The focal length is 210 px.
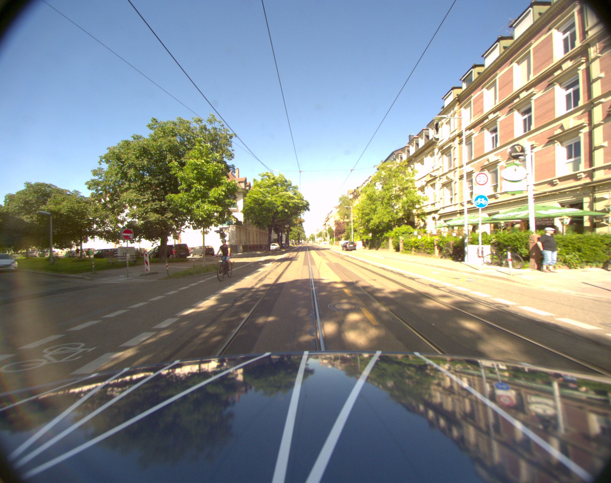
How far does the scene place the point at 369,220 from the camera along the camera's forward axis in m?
28.4

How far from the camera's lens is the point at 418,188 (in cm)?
3008

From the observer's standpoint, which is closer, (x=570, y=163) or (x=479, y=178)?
(x=479, y=178)

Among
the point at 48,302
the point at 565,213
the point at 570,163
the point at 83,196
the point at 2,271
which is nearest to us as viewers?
the point at 48,302

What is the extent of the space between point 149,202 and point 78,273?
642 cm

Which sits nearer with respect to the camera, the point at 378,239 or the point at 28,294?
the point at 28,294

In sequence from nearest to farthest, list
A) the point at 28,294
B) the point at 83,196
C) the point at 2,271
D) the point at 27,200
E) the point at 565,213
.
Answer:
1. the point at 28,294
2. the point at 565,213
3. the point at 2,271
4. the point at 83,196
5. the point at 27,200

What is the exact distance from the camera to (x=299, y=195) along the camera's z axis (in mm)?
32569

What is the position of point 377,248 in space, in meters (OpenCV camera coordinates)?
(9.95, 0.67, 30.10)

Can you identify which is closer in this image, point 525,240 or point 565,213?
point 525,240

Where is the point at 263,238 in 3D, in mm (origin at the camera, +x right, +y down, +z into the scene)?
(-10282, -1236, 51595)

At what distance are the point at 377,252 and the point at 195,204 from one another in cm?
2210

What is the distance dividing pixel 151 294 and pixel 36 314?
2586mm

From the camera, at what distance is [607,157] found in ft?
36.2

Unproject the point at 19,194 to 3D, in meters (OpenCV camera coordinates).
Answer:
(-31.50, -5.46, 23.56)

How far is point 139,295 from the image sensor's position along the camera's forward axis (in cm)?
780

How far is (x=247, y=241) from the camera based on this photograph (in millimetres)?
36700

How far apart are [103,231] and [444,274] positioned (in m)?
31.3

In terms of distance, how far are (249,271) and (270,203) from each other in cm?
1851

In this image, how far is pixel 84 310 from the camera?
606cm

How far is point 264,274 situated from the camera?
1133cm

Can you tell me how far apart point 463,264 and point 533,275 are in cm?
421

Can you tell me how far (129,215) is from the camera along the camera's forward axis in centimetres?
1690
